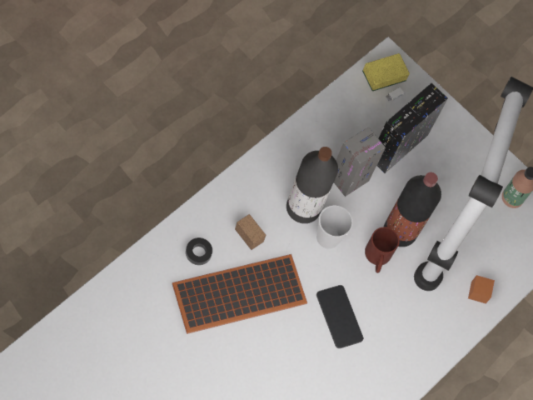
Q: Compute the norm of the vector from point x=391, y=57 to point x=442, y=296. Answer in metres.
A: 0.65 metres
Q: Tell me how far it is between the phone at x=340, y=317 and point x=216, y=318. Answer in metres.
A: 0.30 metres
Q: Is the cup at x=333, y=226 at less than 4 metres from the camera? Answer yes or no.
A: Yes
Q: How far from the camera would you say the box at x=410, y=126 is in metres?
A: 3.20 metres
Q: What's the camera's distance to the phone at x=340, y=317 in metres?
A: 3.19 metres
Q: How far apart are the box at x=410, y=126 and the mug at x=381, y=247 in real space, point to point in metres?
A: 0.31 metres
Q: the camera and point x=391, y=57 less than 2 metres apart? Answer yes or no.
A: No
